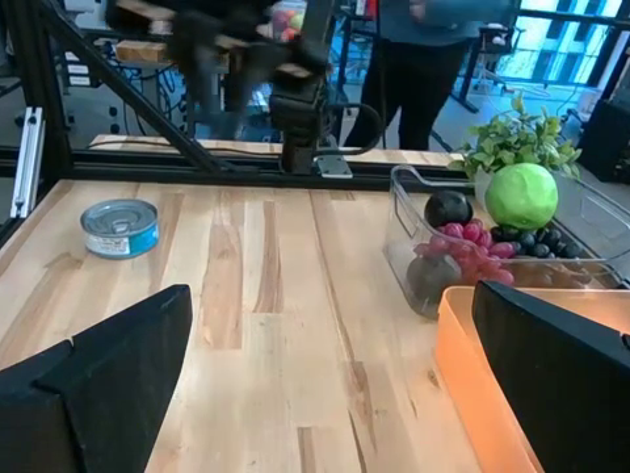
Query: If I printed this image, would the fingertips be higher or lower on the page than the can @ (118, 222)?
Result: The fingertips are lower in the image.
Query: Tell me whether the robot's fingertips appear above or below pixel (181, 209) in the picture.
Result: The robot's fingertips appear below pixel (181, 209) in the picture.
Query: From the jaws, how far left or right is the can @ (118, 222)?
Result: From here, 22.3 cm left.
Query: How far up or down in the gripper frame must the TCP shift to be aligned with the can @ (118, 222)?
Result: Shift 10.6 cm down.
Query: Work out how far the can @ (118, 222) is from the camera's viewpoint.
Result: 49.1 cm.
